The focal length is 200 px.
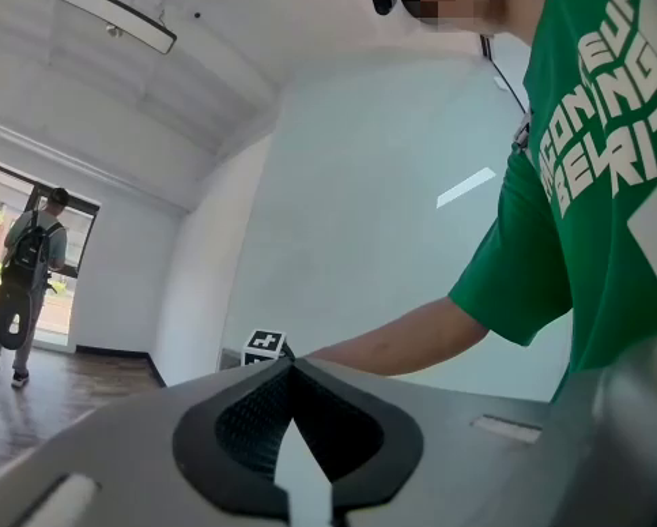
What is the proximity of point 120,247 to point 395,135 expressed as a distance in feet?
9.045

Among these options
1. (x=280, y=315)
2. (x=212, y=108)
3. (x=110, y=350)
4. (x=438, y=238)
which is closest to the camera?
(x=438, y=238)

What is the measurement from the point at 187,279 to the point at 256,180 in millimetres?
1153

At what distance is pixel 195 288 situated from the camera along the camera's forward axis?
153.2 cm

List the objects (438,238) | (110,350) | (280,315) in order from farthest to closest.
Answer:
1. (110,350)
2. (280,315)
3. (438,238)

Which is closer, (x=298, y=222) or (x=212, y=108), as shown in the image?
(x=298, y=222)

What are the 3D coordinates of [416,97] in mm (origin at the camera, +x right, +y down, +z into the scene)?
(515, -889, 918)

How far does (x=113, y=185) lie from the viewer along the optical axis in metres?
1.431

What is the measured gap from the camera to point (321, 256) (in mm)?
964

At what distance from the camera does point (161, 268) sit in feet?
6.430

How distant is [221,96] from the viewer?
69.57 inches

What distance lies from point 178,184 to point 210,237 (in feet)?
3.859

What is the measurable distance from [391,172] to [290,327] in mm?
860

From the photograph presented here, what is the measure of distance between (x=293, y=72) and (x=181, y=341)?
9.460 ft

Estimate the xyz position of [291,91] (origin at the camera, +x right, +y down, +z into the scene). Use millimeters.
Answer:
(-299, -1696, 1645)

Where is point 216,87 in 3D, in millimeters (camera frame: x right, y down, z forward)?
(-1176, -2013, 1658)

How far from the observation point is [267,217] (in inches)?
49.40

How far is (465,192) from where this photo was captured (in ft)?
2.349

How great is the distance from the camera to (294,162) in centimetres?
127.1

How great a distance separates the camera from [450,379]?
0.624 m

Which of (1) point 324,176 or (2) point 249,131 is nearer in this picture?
(1) point 324,176

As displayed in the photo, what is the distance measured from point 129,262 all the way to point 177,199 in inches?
37.13

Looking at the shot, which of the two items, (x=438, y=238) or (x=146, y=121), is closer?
(x=438, y=238)
